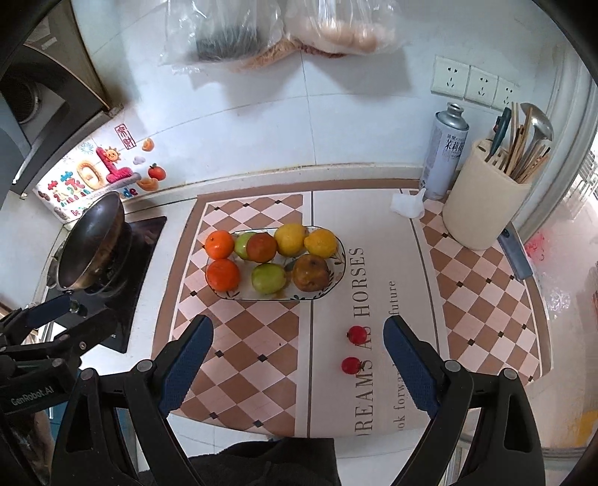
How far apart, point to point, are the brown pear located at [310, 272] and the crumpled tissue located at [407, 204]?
approx. 0.299 metres
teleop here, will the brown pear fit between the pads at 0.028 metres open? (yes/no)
no
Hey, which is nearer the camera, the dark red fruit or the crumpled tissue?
the dark red fruit
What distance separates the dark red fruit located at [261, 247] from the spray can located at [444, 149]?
approx. 0.424 metres
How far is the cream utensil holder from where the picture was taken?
approx. 0.321 metres
